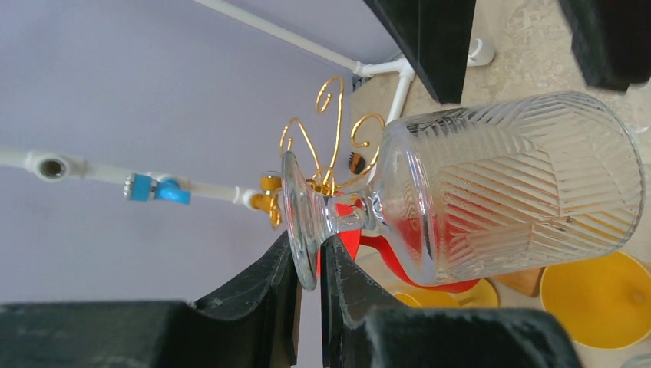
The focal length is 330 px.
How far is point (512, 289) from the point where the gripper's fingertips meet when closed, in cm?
45.2

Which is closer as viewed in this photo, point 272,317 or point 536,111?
point 272,317

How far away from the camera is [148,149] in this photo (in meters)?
0.632

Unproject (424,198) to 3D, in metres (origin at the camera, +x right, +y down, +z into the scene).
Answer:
(0.028, 0.003, 0.099)

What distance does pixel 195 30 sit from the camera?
2.372 feet

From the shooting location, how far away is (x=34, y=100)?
0.549 meters

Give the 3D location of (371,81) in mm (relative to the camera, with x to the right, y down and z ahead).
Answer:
(110, -286, 895)

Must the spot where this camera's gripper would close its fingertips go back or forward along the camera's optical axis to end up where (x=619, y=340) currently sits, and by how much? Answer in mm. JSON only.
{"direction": "forward", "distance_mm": 115}

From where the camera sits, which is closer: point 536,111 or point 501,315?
point 501,315

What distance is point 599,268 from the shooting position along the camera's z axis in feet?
0.963

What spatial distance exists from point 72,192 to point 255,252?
344 millimetres

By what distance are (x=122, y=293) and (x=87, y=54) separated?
43.8 cm

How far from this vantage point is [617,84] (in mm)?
85

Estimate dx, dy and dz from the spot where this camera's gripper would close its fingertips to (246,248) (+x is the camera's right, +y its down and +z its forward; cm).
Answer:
(-17.0, 10.7, 55.2)

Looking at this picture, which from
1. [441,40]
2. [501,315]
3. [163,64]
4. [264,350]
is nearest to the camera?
[501,315]

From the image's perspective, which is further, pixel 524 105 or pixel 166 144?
pixel 166 144

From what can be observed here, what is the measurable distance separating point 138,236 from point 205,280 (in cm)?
14.8

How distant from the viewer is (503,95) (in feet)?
1.830

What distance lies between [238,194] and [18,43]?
1.442ft

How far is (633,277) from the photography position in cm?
27.7

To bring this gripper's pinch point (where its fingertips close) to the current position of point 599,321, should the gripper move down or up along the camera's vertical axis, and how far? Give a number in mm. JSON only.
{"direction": "down", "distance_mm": 94}

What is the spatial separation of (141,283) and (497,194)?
0.642 meters

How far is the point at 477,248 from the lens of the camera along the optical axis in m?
0.102

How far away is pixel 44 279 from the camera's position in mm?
513

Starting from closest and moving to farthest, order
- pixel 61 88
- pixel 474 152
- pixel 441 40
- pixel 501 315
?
pixel 501 315 < pixel 474 152 < pixel 441 40 < pixel 61 88

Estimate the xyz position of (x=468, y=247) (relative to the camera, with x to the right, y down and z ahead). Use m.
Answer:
(0.043, 0.019, 0.102)

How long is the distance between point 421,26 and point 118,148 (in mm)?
625
